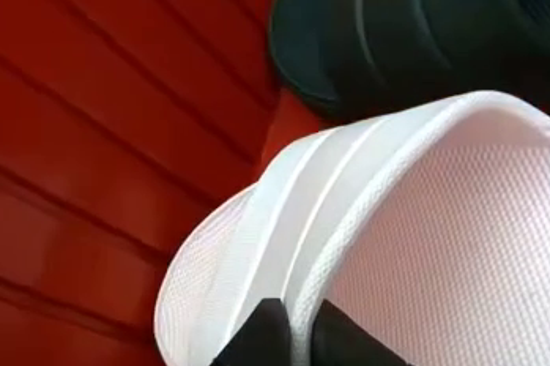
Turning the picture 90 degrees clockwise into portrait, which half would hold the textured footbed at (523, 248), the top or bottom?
Bottom.
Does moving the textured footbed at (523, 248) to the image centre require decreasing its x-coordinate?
Yes.
